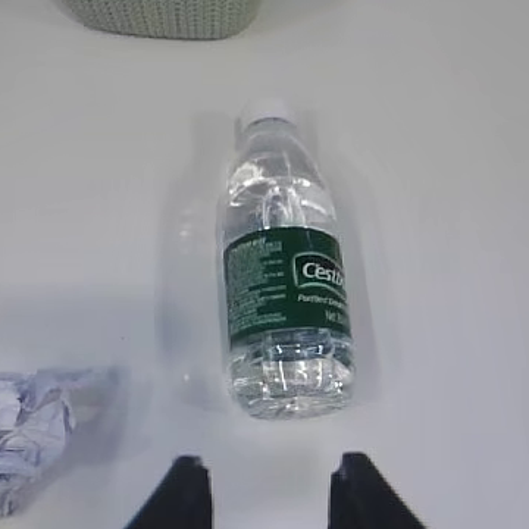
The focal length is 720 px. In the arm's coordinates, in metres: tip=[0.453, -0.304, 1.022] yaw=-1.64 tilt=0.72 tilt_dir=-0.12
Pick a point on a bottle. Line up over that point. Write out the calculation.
Bottle: at (282, 263)
Going straight down, the gripper lands at: (238, 519)
Offset right in the picture ≈ 0.020 m
Offset up in the picture ≈ 0.116 m
Picture right, in the arm's axes = (cos(yaw), sin(yaw)) = (cos(-1.64), sin(-1.64)) = (-0.069, -0.998)
Picture up, in the arm's axes = (-sin(yaw), cos(yaw)) = (0.998, -0.069)
Move = offset right × picture right + offset up × picture up = 0.020 × (-0.069, -0.998) + 0.116 × (0.998, -0.069) = (0.114, -0.028) m
Target = tip + move = (0.453, -0.304) + (0.114, -0.028) = (0.567, -0.332) m
Length of the move = √(0.114² + (-0.028)²) = 0.117 m
Lined up to begin with (within 0.02 m)? 0.117 ≥ 0.02, so no
